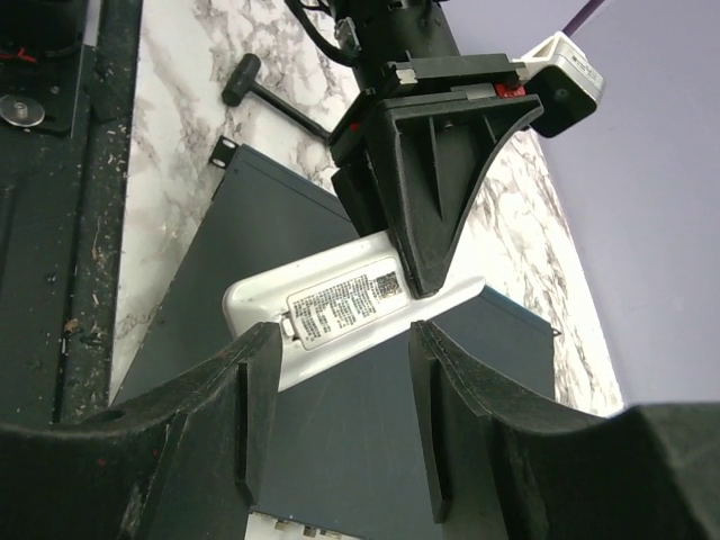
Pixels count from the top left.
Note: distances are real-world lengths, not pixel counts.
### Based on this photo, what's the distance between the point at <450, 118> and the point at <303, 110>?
~36.9 centimetres

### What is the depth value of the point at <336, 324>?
~18.6 centimetres

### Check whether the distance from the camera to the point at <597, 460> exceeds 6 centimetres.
No

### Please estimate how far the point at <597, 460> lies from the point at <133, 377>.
~31.1 centimetres

